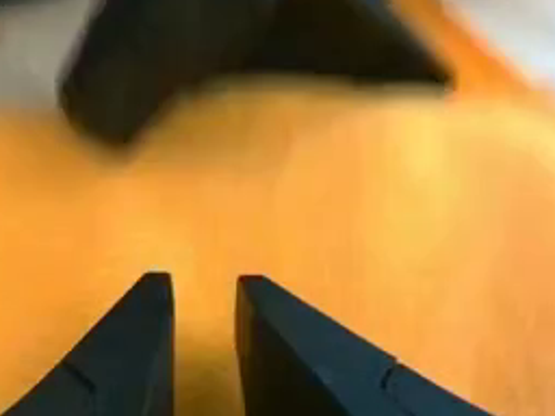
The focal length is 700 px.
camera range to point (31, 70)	27.9 centimetres.
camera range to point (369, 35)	18.4 centimetres.
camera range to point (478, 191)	16.1 centimetres.
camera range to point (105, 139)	14.3 centimetres.
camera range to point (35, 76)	27.4 centimetres.
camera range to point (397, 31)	18.6 centimetres.
